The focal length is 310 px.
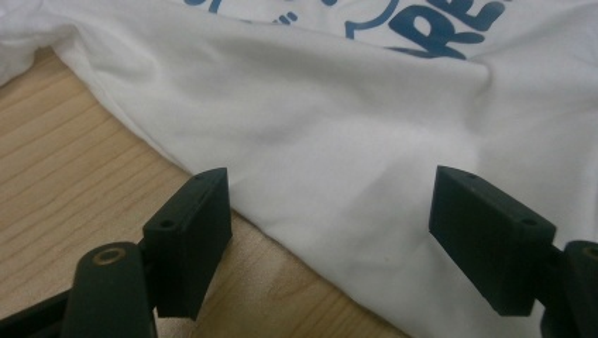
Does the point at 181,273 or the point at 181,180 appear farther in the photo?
the point at 181,180

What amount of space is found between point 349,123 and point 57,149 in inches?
4.23

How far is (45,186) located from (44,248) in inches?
0.87

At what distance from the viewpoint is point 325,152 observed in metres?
0.10

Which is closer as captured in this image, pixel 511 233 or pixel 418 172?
pixel 511 233

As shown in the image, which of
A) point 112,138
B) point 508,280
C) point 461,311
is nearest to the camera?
point 508,280

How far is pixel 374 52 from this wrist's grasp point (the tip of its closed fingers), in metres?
0.05

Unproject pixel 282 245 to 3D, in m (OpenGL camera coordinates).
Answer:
(-0.006, -0.026, -0.105)

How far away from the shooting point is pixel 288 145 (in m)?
0.10

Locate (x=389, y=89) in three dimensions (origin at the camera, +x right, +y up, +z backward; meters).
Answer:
(0.033, 0.029, -0.112)

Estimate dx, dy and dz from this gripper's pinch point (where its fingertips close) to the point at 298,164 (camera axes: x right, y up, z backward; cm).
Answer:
(-1.0, 0.9, 1.3)

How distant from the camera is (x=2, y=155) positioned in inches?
4.32

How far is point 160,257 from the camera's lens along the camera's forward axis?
63 mm

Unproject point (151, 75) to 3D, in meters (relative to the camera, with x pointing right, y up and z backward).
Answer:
(-0.061, 0.039, -0.126)

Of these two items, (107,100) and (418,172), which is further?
(107,100)

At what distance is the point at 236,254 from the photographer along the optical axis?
0.10 meters

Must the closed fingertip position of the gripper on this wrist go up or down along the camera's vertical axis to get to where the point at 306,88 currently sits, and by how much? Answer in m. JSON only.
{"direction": "up", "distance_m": 0.037}

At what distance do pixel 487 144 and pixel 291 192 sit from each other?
69 millimetres

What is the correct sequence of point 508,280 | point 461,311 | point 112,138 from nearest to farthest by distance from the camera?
point 508,280 < point 461,311 < point 112,138

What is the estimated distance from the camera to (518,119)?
4.23 inches

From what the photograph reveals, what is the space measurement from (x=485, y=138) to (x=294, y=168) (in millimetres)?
67

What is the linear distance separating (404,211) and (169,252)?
68mm

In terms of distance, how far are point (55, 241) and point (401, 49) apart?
0.469 feet

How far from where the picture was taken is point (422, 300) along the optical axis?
0.327ft

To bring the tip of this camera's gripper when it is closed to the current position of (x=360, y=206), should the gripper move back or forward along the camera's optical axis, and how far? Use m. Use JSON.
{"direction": "back", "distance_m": 0.018}

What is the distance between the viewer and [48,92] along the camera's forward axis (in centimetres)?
12.1

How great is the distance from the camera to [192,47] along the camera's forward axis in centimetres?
12.8
